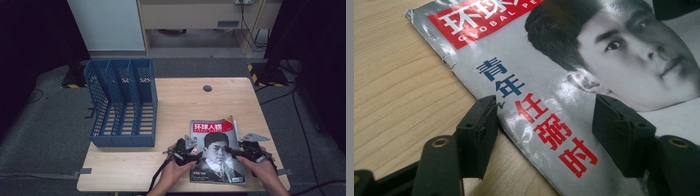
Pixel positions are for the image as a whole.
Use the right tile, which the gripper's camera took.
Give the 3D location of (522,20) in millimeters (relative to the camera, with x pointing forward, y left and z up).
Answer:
(151, 4, 67)

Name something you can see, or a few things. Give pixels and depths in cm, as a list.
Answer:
- cover [582,82]: 12.1 cm

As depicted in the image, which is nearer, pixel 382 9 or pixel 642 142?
pixel 642 142

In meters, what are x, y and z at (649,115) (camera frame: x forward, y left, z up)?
(0.100, -0.070, -0.010)

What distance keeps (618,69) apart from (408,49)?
15.9 cm

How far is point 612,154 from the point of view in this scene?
0.250ft

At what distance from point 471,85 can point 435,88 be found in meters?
0.024

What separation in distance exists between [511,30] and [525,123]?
0.269 feet

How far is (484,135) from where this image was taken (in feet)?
0.236

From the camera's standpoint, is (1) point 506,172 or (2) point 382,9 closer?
(1) point 506,172

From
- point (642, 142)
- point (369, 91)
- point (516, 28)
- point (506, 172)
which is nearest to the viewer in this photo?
point (642, 142)

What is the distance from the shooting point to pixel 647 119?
9.8 cm

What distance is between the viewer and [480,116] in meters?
0.072

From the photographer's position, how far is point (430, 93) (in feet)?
0.384

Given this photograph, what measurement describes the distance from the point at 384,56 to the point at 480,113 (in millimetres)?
112

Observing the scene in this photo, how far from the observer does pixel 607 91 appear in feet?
0.382

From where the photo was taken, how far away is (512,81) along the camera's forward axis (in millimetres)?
120

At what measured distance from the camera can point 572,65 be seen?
0.421 ft
